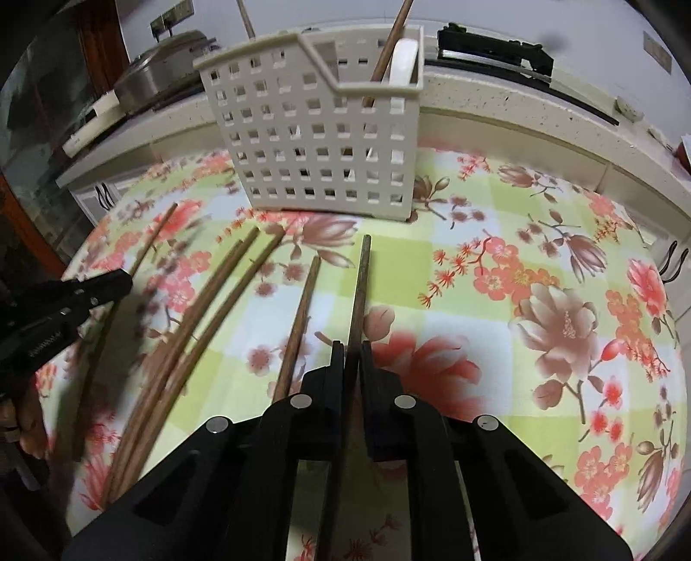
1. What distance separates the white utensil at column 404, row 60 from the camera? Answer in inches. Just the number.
5.2
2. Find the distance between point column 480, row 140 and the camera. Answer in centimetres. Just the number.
24.2
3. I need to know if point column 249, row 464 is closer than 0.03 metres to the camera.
no
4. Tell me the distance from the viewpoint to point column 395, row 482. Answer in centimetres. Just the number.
10.1
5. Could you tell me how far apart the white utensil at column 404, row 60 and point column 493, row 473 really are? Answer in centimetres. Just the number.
22.2
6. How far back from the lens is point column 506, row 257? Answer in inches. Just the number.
6.8
